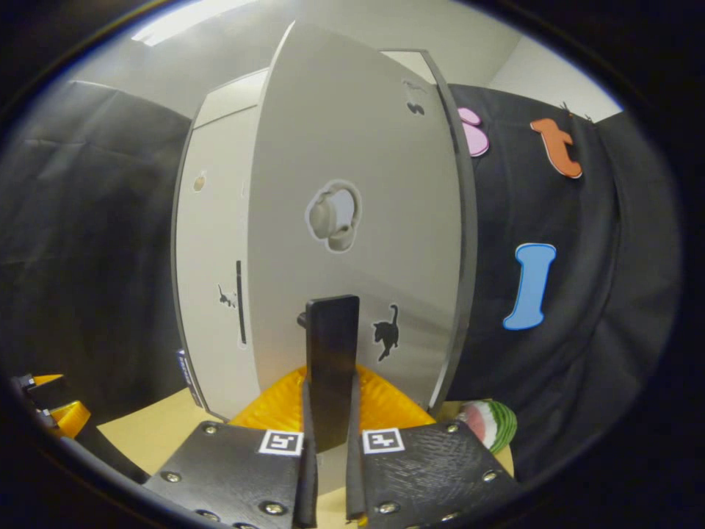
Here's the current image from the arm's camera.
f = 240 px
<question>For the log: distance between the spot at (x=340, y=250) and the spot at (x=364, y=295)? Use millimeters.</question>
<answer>Straight line: 36 mm.</answer>
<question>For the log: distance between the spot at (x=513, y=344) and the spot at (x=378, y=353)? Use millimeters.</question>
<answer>Straight line: 588 mm.</answer>
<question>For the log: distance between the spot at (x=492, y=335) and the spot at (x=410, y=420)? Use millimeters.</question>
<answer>Straight line: 590 mm.</answer>
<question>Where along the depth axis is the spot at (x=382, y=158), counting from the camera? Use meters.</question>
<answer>It's roughly 0.156 m from the lens.</answer>
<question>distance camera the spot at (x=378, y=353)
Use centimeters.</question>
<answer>15.7 cm.</answer>
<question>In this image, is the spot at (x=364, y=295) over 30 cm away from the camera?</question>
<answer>no</answer>
